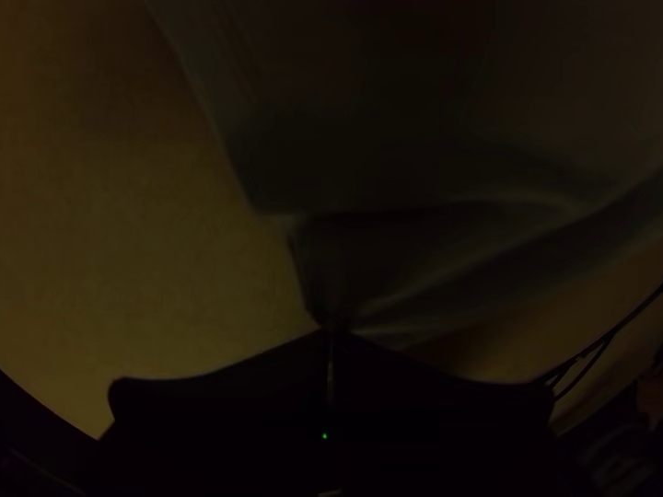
* **distance between point x=276, y=308 and point x=214, y=268 (meters):** 0.030
* **distance between point x=562, y=340 and point x=170, y=331 (meters):** 0.254
* **distance between point x=89, y=306 and point x=136, y=312 (meters):** 0.026
* **point x=214, y=268 depth (from camera) (meters):** 0.111
* **point x=89, y=306 distance from lens (meters):** 0.113
* **camera range to point x=88, y=200 (meters):** 0.087
